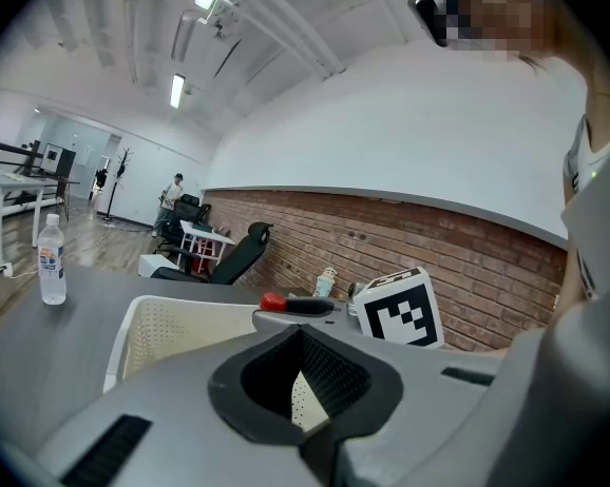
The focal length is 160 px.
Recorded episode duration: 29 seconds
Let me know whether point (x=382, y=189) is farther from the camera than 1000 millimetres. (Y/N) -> N
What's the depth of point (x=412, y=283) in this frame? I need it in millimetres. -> 111 millimetres
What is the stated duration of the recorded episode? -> The stated duration of the recorded episode is 29 seconds.
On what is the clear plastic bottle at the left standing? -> The clear plastic bottle is standing on the grey tabletop.
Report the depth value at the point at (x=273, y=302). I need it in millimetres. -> 193 millimetres
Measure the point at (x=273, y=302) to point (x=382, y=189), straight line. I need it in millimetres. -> 758 millimetres
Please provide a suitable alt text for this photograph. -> A wide-angle view from a gripper over a grey table, with a basket, a bottle and a cube bearing a black-and-white marker, in a room with a partly brick wall.
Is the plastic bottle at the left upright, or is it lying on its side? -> The plastic bottle is upright.
